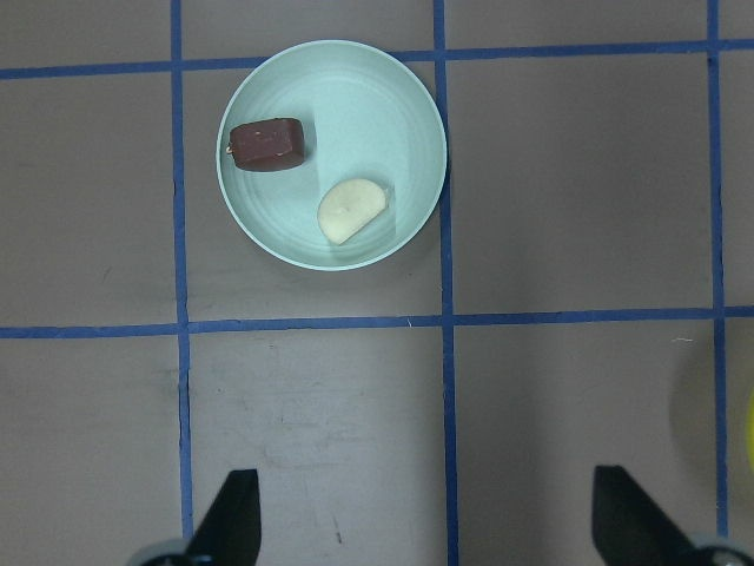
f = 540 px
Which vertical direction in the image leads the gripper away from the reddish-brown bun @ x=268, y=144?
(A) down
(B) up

A

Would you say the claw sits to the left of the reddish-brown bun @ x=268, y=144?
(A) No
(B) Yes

A

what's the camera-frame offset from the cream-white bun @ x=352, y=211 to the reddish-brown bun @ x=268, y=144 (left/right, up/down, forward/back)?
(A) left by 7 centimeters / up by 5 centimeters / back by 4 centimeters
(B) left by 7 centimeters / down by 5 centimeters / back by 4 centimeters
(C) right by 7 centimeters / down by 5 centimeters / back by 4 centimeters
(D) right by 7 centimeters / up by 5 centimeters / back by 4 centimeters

A

